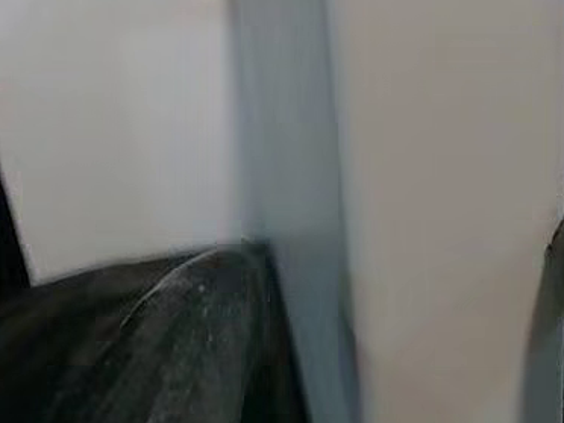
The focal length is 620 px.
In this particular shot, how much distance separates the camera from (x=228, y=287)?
0.086 m

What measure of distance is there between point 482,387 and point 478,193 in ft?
0.105

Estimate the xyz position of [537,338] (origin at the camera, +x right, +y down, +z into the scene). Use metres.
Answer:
(0.040, 0.020, 0.095)

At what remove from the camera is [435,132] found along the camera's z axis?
0.287ft

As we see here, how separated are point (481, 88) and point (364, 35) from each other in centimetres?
1.8

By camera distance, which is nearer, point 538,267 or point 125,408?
point 125,408

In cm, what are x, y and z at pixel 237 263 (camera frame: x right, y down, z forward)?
(-0.6, 0.8, 9.4)

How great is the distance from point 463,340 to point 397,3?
0.052 meters

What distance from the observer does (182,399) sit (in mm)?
69

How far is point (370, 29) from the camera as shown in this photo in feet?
0.277

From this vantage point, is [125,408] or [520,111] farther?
[520,111]

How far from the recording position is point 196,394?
73mm

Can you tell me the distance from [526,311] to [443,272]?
0.015 meters

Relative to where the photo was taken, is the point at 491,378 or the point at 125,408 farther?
the point at 491,378

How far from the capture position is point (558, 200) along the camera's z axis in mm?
91

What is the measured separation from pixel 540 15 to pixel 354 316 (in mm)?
52

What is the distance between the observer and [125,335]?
0.073m

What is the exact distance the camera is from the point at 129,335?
73 millimetres

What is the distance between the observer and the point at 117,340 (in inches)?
2.91

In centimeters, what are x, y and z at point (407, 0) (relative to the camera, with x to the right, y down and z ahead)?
(1.7, -2.9, 8.3)

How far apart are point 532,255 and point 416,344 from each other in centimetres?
2.3
